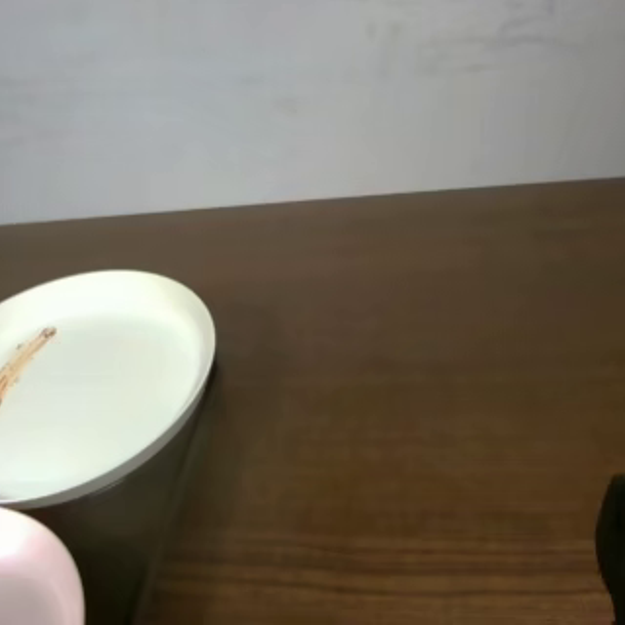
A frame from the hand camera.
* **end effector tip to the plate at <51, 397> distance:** 13.2 in
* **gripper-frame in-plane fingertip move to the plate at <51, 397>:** 5.9 in left, 6.4 in down
